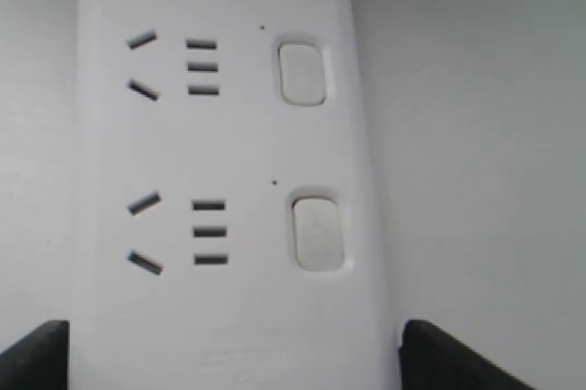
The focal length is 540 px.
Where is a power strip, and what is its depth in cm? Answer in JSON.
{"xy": [234, 344], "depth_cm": 11.3}
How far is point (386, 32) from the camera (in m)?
0.177
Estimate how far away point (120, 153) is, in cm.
12.4
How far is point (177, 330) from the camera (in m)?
0.113
